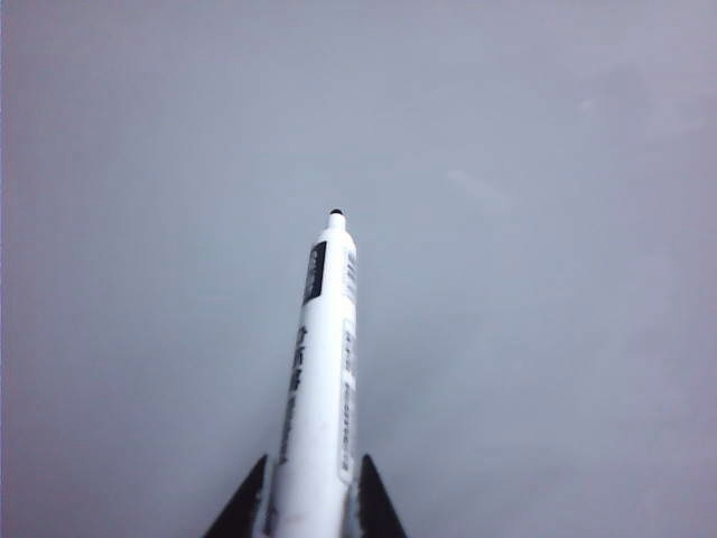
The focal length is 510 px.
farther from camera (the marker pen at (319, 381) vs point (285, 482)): The marker pen at (319, 381)
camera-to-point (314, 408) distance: 4.0 inches
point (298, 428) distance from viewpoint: 3.8 inches
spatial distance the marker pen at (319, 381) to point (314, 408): 0.3 inches
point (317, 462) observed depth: 3.5 inches
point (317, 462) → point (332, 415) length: 0.5 inches
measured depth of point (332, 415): 4.0 inches
